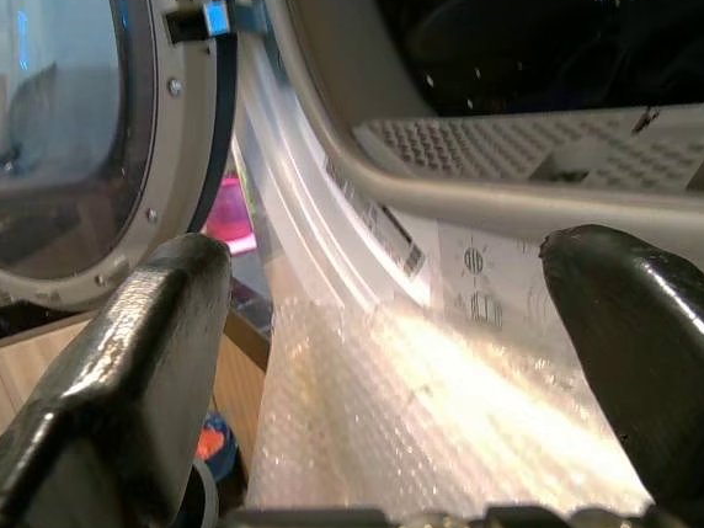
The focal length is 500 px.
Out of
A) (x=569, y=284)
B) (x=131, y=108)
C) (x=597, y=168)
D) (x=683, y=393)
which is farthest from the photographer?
(x=131, y=108)

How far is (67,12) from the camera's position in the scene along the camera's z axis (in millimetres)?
287

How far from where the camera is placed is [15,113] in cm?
32.4

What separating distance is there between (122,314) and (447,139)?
19.2 cm

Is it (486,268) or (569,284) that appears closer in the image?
(569,284)

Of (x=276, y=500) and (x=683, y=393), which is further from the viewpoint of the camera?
(x=276, y=500)

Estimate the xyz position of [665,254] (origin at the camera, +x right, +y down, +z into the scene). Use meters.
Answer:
(0.048, -0.002, 0.076)

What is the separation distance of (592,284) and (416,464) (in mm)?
128

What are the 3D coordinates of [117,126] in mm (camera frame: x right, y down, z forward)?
(-152, -89, 313)

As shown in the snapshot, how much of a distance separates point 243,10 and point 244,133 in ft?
0.231

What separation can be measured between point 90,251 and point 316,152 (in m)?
0.211

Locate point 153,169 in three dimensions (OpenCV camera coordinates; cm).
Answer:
(-13.1, -6.3, 32.1)

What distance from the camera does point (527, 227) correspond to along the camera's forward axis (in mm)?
150

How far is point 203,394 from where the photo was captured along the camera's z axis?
80mm

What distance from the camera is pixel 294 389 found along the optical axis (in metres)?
0.279

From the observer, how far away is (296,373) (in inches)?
10.87

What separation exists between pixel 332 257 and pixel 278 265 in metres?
0.050

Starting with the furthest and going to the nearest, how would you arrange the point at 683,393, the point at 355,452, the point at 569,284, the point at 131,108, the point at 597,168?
the point at 131,108, the point at 355,452, the point at 597,168, the point at 569,284, the point at 683,393

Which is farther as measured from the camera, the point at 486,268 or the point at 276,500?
the point at 276,500

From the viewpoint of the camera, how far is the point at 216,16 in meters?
0.277

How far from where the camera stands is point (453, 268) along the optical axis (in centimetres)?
19.3

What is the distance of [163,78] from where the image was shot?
0.944 feet

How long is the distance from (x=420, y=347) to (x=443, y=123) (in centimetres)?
10.8
